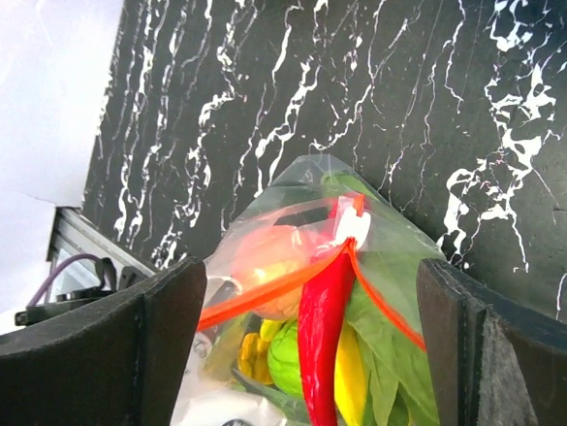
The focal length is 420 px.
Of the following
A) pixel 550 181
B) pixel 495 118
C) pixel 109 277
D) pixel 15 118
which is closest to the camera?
pixel 550 181

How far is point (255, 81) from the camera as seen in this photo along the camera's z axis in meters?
0.47

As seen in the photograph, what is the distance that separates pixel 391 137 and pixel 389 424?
23.2 centimetres

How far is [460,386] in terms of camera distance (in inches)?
3.81

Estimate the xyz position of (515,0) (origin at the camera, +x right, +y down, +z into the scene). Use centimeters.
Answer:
(17.2, -15.8, 29.4)

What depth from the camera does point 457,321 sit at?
9.8cm

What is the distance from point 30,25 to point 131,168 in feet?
0.78

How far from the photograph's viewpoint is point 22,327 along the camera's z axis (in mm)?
423

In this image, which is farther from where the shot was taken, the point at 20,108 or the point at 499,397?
the point at 20,108

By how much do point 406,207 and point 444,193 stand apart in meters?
0.03

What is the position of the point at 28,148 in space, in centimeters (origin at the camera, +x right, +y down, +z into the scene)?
(-37.6, -9.5, 67.1)

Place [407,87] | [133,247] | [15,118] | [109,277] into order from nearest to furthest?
1. [407,87]
2. [109,277]
3. [133,247]
4. [15,118]

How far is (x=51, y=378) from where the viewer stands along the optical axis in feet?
0.23

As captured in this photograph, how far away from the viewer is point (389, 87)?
1.177 feet

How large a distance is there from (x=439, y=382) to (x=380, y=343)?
0.10m

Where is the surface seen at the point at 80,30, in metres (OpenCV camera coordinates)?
(-0.299, -0.272, 0.664)

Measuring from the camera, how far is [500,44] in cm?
29.9

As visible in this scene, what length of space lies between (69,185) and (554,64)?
0.70 m

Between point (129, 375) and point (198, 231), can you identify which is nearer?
point (129, 375)

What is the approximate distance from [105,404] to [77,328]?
16 mm

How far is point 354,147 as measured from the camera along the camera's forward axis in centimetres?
37.8

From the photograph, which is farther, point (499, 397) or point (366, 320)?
point (366, 320)

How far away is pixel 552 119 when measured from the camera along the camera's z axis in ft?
0.89
